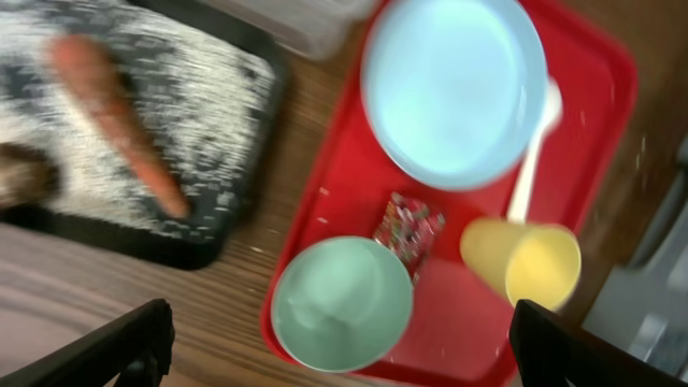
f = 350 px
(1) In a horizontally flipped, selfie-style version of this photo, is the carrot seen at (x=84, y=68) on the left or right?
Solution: right
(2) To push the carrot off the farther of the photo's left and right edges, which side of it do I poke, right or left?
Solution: left
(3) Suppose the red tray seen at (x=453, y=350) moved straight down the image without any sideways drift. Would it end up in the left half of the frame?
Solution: no
